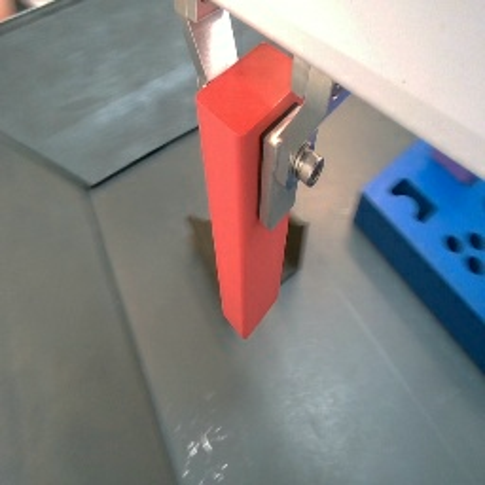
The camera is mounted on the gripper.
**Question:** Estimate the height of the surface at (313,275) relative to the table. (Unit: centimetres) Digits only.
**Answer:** 0.0

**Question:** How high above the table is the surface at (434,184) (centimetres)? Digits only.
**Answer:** 4.9

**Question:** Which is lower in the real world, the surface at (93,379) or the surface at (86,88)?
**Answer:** surface at (93,379)

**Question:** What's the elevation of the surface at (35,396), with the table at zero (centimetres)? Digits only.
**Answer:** 8.5

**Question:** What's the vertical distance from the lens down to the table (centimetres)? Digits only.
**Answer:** 34.8

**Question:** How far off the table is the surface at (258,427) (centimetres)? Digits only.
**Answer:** 0.0

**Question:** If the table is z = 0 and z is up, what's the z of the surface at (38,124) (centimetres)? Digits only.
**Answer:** 7.2

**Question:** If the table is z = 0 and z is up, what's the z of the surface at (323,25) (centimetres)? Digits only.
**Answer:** 30.9

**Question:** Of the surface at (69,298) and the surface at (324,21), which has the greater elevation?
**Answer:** surface at (324,21)

